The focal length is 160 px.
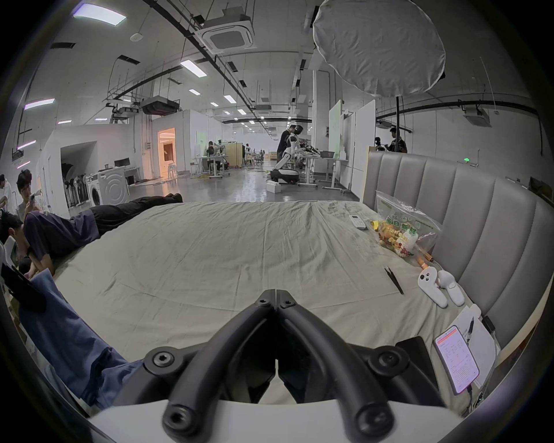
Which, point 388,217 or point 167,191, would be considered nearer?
point 388,217

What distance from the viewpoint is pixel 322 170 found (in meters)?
5.12

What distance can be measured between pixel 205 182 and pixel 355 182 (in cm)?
418.0

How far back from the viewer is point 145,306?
0.27 meters

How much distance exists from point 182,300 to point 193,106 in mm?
8578

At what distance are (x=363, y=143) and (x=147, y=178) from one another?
25.956 ft

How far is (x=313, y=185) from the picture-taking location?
12.525ft

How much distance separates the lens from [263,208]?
35.07 inches

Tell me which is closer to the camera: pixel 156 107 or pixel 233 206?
pixel 233 206

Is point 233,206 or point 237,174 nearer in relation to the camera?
point 233,206

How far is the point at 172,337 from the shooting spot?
0.716 feet

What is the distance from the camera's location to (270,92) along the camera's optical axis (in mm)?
6037

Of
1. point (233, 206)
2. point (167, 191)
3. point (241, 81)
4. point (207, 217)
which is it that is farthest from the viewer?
point (241, 81)

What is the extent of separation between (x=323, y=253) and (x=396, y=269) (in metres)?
0.24

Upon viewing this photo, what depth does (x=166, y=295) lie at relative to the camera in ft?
1.03

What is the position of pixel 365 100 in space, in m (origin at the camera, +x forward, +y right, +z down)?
(4.768, 3.524, -4.858)

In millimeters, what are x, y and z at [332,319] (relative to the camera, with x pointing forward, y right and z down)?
(284, 112, 198)

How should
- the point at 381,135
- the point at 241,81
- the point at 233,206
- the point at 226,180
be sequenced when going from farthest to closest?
1. the point at 381,135
2. the point at 241,81
3. the point at 226,180
4. the point at 233,206

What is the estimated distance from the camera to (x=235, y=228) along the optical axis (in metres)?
0.65

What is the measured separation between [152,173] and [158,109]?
286.1 cm

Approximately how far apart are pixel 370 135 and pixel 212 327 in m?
2.92

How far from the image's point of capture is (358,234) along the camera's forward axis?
1.989ft

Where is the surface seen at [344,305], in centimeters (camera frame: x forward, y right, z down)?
(31.3, 14.9, 18.4)
